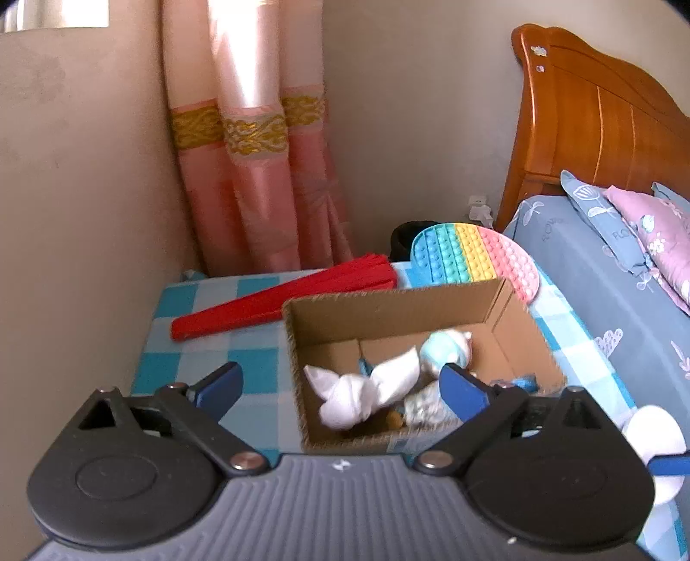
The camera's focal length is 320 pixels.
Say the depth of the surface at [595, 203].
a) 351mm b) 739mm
b

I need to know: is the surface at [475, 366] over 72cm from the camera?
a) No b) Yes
a

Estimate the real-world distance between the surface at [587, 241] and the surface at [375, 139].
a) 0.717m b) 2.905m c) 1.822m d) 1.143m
a

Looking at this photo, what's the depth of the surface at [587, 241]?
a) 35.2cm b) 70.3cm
b

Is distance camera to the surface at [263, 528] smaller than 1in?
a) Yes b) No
b

